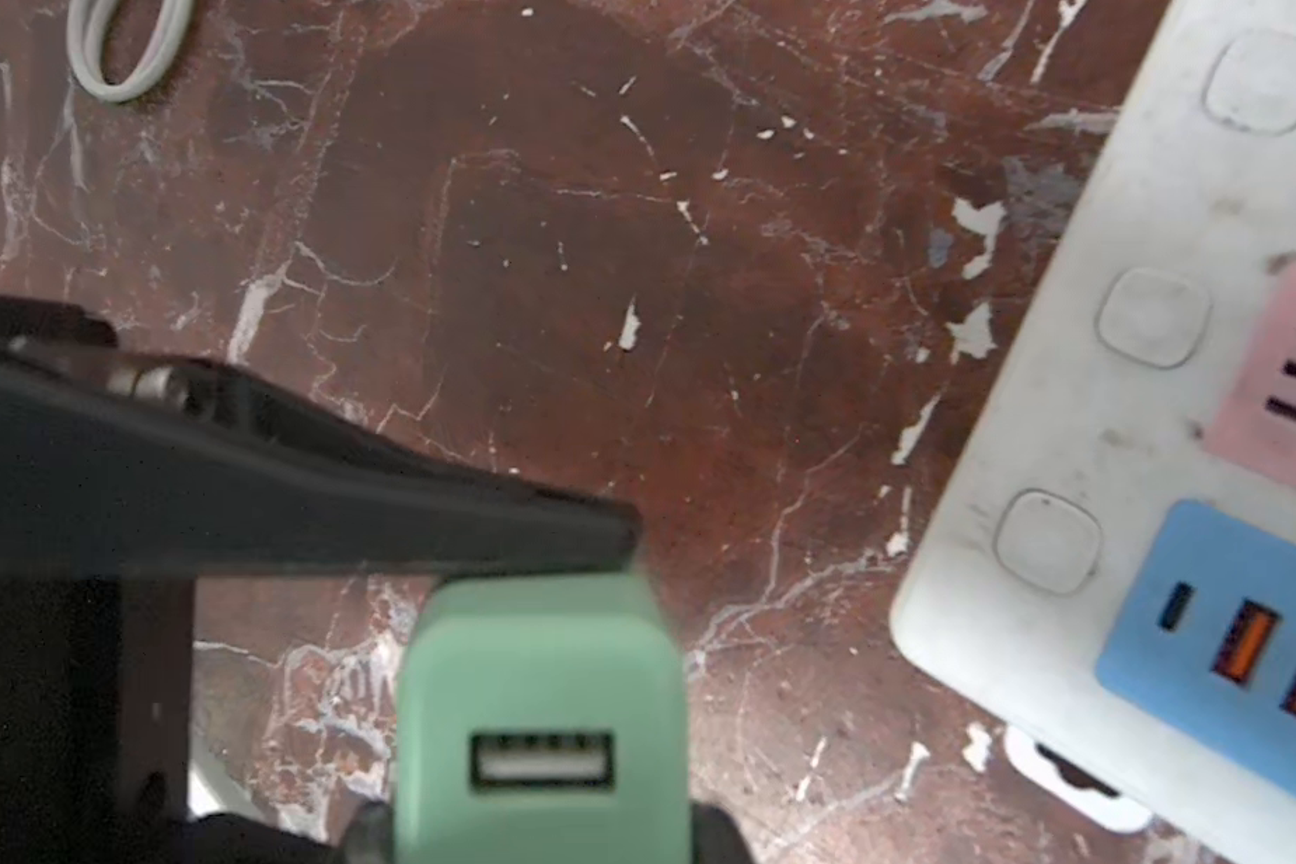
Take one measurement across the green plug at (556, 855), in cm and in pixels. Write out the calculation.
Actual span: about 2.5 cm
Opposite edges: (395, 857), (691, 855)
Span in the image = sqrt((691 - 395)^2 + (857 - 855)^2) = 296 px
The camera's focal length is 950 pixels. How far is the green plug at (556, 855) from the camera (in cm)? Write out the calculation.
Depth = focal length * actual span / span in the image = 950 * 2.5 / 296 = 8.0 cm
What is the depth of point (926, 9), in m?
0.227
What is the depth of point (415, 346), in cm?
28.8
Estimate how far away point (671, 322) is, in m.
0.248
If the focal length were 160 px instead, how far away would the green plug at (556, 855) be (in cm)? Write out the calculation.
Depth = focal length * actual span / span in the image = 160 * 2.5 / 296 = 1.4 cm
